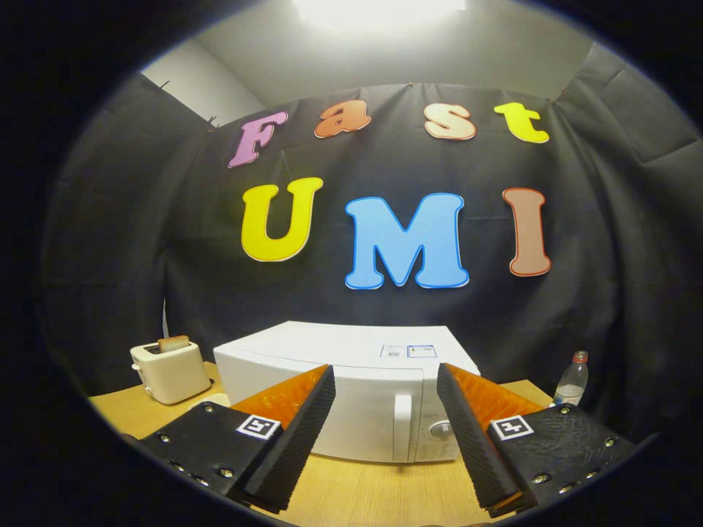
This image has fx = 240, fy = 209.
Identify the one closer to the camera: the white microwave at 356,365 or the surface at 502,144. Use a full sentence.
Out of the white microwave at 356,365 and the surface at 502,144, closest to the camera is the white microwave at 356,365.
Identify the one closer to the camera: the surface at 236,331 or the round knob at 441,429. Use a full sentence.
Out of the surface at 236,331 and the round knob at 441,429, closest to the camera is the round knob at 441,429.
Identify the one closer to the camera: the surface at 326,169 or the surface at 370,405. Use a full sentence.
Out of the surface at 326,169 and the surface at 370,405, closest to the camera is the surface at 370,405.
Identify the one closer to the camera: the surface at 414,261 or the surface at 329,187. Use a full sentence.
Out of the surface at 414,261 and the surface at 329,187, closest to the camera is the surface at 414,261.
